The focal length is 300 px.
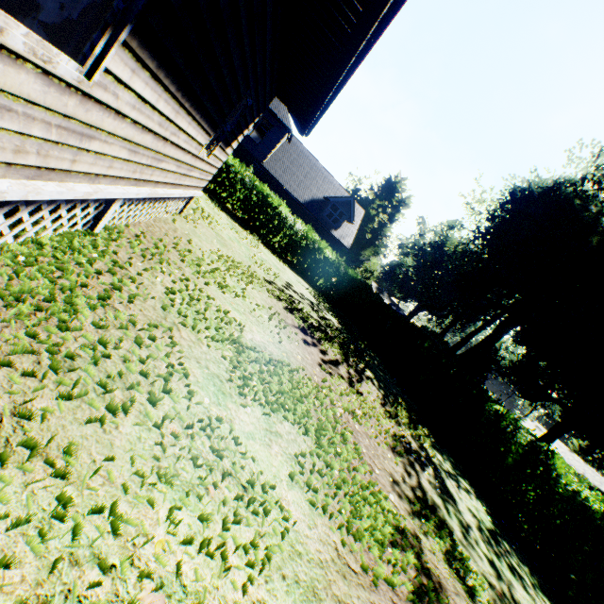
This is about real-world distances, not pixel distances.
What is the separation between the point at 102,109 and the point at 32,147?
69 cm

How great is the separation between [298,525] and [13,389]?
2.68 meters

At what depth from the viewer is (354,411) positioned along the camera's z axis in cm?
623

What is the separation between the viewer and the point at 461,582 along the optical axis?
4250 millimetres

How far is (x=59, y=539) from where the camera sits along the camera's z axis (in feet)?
5.40

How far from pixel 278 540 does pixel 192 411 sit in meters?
1.44

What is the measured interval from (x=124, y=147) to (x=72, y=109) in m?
1.12

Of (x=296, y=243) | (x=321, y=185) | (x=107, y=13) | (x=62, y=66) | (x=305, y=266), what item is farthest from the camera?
(x=321, y=185)

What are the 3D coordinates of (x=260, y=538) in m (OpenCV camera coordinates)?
(-0.35, 1.99, 2.54)

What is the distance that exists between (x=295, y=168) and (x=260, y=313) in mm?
23875

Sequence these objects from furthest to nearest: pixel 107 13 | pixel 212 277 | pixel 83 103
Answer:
pixel 212 277 > pixel 83 103 > pixel 107 13

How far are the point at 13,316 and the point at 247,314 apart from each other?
13.6 feet

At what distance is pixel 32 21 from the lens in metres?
7.27

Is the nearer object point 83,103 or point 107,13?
point 107,13

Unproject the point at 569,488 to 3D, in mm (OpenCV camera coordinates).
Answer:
(6956, 4846, 7852)

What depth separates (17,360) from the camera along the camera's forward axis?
7.36ft

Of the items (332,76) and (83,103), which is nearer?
(83,103)

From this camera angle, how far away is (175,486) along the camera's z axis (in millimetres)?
2383

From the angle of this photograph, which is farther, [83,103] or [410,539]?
[410,539]

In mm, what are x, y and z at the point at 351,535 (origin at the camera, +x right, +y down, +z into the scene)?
(549, 2588, 3346)

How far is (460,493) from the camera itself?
729cm

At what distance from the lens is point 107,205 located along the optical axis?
14.0 feet

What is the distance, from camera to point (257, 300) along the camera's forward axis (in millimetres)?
7859
